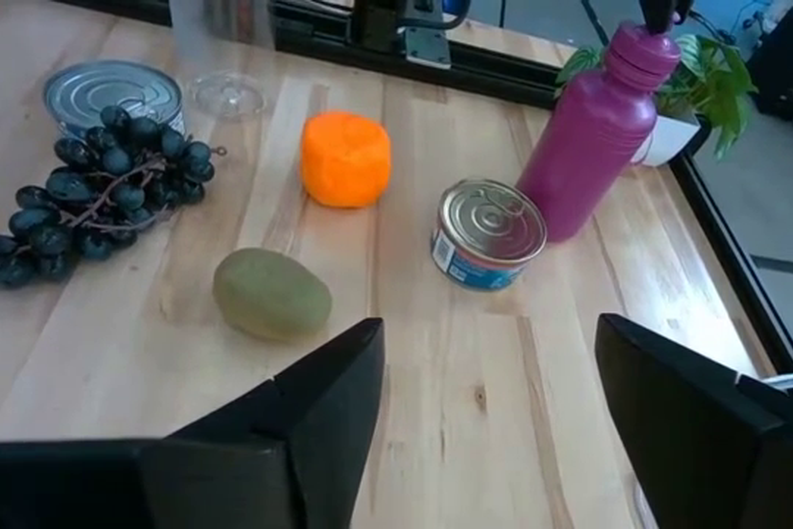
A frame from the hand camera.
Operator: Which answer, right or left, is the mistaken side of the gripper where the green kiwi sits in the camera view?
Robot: right
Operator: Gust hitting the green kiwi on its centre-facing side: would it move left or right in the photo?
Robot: left
